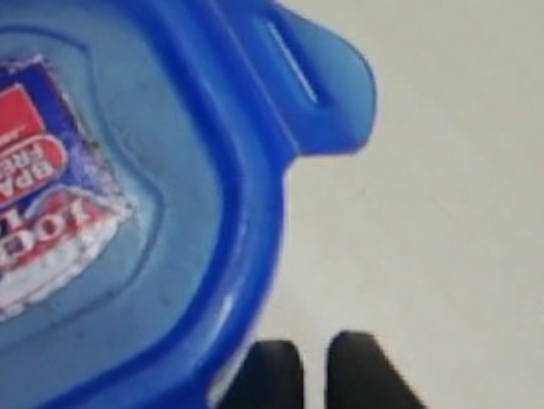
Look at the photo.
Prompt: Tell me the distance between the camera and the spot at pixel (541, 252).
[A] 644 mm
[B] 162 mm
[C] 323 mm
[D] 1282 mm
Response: C

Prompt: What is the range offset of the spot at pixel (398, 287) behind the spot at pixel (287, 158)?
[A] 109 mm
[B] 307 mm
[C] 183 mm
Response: C

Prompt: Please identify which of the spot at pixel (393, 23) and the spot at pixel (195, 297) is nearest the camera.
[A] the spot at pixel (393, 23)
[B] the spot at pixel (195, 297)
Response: B

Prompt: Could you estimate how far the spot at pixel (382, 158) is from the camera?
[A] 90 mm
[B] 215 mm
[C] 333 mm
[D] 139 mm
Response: C

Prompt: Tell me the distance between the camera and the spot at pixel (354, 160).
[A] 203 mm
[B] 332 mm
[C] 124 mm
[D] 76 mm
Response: B

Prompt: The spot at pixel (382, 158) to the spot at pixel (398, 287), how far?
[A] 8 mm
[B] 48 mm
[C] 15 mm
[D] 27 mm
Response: B

